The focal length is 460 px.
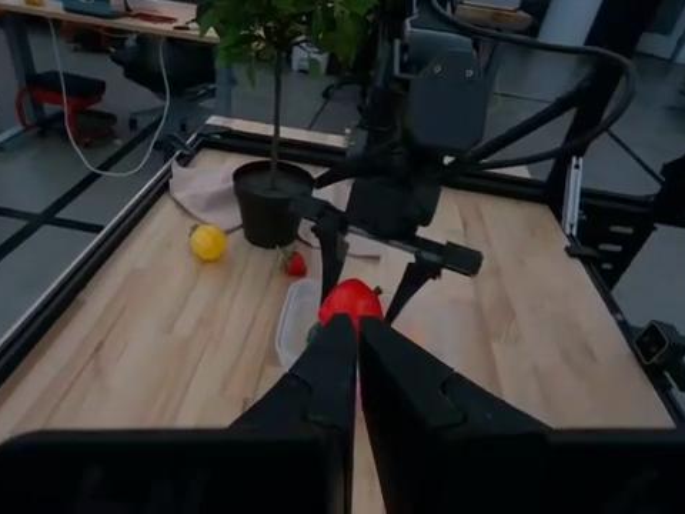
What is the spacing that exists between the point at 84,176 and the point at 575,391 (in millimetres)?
2528

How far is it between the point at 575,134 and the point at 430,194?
0.63 m

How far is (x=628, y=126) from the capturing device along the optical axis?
4.45m

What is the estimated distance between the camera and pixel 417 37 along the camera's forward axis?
423 mm

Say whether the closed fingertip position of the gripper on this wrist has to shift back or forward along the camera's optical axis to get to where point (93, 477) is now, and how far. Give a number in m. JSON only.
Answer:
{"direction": "back", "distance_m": 0.075}

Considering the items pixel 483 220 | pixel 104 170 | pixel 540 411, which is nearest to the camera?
pixel 540 411

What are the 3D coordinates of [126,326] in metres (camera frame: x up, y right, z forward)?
(-0.081, -0.255, 0.528)

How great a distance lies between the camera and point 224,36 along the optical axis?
518 millimetres

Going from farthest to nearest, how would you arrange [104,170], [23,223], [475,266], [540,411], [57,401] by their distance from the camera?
[104,170] → [23,223] → [540,411] → [57,401] → [475,266]

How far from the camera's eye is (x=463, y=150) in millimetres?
354

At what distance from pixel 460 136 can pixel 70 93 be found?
2.82 metres

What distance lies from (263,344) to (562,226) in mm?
648

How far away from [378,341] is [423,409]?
0.03 m

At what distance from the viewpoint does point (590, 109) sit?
86.4 centimetres

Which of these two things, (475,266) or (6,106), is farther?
(6,106)

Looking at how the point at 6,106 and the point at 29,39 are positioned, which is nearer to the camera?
the point at 29,39

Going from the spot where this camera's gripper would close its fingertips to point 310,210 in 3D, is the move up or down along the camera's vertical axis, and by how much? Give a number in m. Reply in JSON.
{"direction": "up", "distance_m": 0.064}

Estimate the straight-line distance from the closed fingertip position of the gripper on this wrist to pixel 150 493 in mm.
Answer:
78

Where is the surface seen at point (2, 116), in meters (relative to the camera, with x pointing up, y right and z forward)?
(0.891, -2.154, 2.780)

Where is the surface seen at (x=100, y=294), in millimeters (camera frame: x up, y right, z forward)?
(-47, -304, 561)

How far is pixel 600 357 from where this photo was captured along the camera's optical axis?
2.042 feet

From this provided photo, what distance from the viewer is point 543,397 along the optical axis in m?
0.55

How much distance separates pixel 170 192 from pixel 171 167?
5.4 centimetres

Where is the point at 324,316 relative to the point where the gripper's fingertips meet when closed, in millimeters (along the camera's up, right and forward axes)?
(-34, -20, 314)

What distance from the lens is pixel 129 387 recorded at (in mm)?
463

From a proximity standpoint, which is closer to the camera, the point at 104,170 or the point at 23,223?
the point at 23,223

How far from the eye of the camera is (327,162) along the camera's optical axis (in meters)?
0.96
